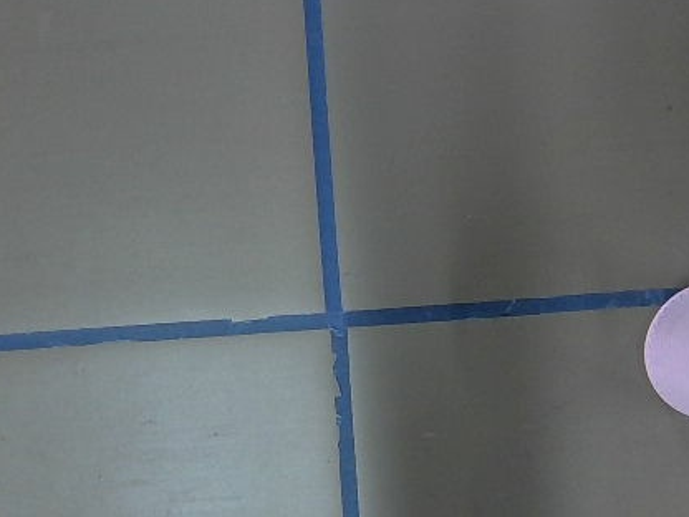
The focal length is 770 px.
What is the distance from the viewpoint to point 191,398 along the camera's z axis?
46.5cm

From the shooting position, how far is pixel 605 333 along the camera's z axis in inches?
17.99

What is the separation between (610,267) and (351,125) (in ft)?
0.58

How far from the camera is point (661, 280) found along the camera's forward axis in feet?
1.49

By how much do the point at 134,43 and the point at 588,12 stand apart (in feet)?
0.87

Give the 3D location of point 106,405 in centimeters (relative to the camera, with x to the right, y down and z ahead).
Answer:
(-14.5, 9.0, 46.7)

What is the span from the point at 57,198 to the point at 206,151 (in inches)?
3.69

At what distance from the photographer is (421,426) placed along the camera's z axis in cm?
46.1

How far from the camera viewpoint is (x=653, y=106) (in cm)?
45.4

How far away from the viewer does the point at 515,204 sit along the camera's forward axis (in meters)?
0.46

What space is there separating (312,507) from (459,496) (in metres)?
0.09

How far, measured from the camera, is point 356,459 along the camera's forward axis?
0.46 m

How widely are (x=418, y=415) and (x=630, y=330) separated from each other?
13.7 centimetres

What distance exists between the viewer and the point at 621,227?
1.495 feet

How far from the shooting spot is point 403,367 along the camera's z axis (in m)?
0.46

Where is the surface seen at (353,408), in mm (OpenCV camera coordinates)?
(6, 91, 463)

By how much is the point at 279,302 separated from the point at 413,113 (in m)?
0.14

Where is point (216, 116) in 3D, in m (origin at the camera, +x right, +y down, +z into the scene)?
(-0.076, -0.083, 0.462)
